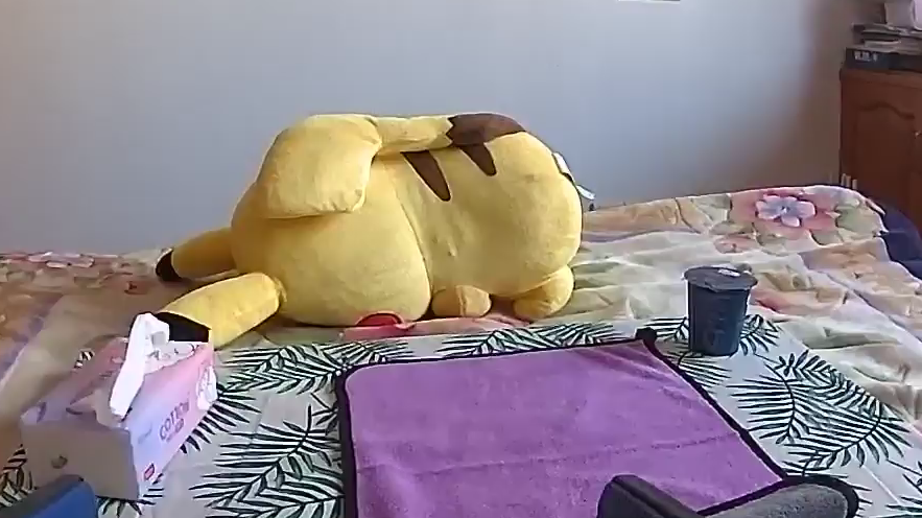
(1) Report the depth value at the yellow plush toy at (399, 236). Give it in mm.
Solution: Approx. 781 mm
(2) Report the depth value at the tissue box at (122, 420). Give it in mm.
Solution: Approx. 458 mm
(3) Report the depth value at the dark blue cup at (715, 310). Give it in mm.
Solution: Approx. 610 mm
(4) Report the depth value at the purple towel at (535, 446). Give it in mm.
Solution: Approx. 499 mm
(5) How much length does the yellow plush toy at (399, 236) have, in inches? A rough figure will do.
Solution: Approx. 15 in
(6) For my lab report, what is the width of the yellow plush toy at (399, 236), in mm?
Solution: Approx. 215 mm
